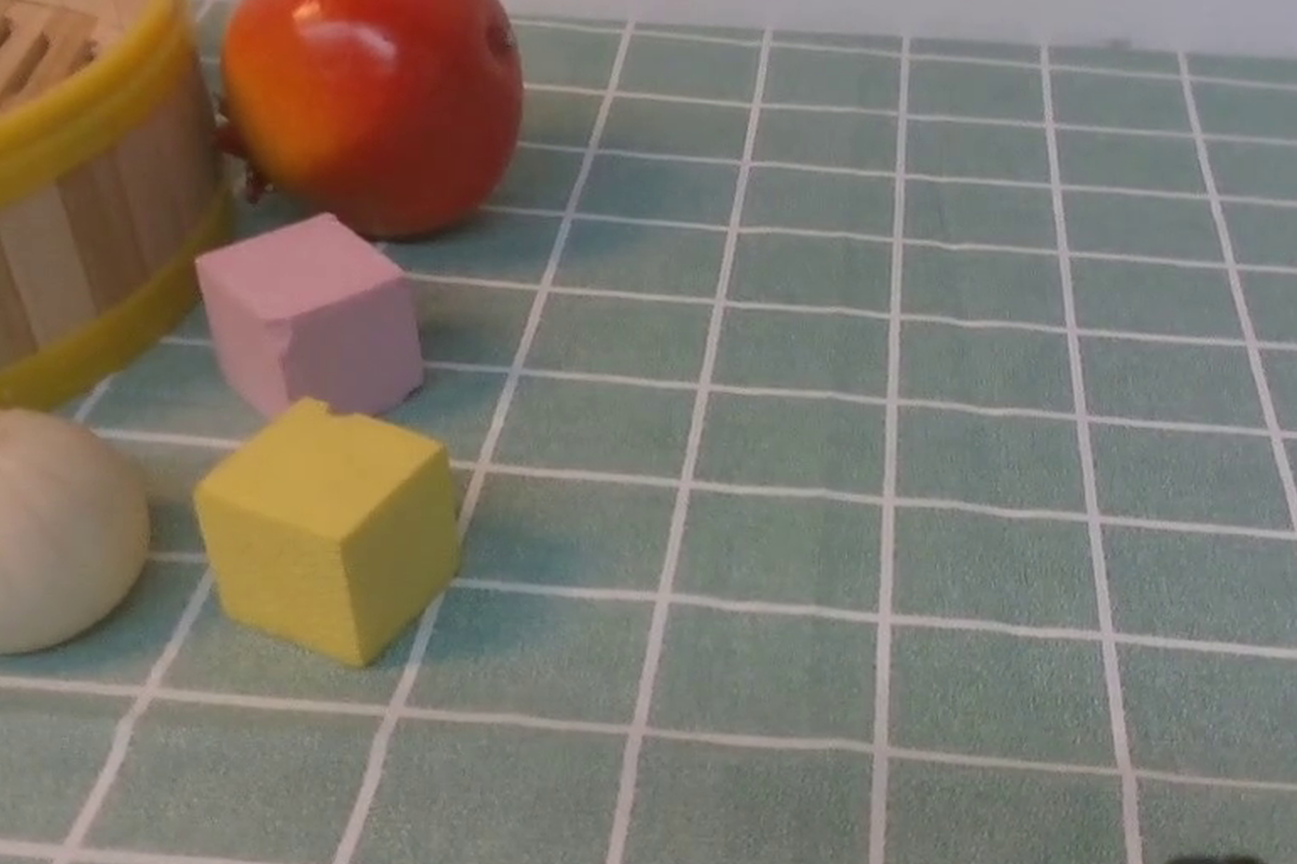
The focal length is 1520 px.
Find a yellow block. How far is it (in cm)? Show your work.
Pixel: (329, 529)
Edges: (203, 480), (451, 575)
Size in the image = √((451 - 203)² + (575 - 480)²) = 266 px
Actual size ≈ 5.3 cm
Distance from the camera = focal length × actual size / size in the image = 1520 × 5.3 / 266 = 30.3 cm
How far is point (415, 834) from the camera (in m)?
0.281
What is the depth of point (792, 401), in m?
0.383
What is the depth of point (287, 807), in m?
0.284
